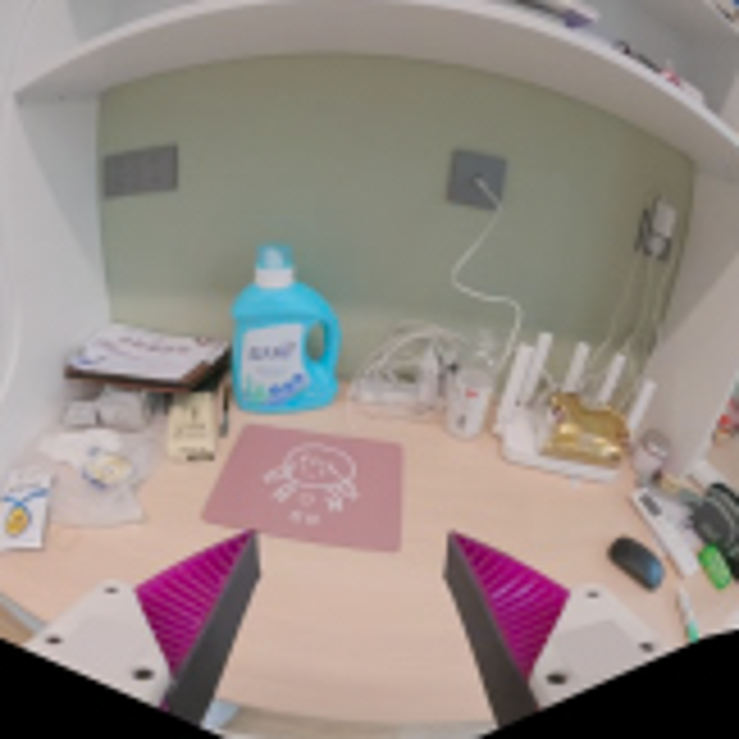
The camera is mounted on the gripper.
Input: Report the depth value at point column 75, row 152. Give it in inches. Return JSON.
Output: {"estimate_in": 19.1}
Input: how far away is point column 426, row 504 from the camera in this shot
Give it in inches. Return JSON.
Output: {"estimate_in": 21.0}
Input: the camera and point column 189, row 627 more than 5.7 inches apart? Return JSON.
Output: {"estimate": false}
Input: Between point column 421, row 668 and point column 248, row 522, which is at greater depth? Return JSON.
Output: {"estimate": "point column 248, row 522"}
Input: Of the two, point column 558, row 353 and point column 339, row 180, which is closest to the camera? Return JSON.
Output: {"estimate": "point column 339, row 180"}
